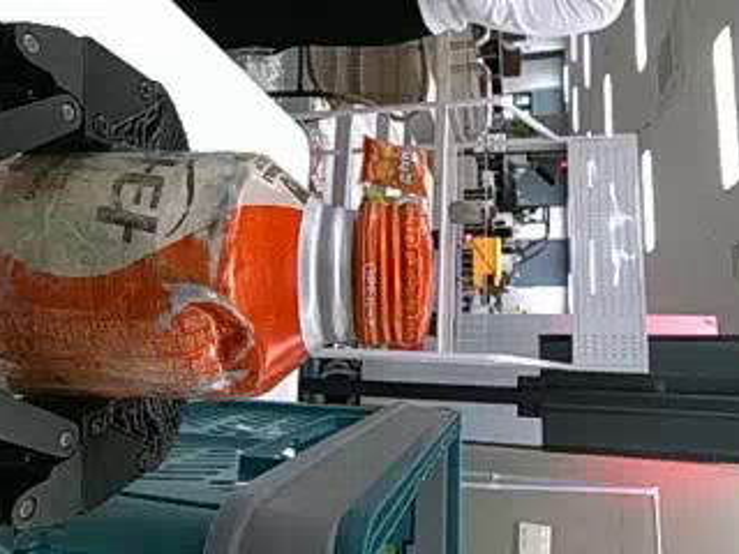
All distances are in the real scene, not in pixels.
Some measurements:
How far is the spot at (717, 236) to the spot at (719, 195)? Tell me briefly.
Close to 34 cm.

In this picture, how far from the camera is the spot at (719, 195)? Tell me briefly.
Close to 402 cm.

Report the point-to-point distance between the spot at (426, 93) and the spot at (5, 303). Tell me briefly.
221 cm or so.

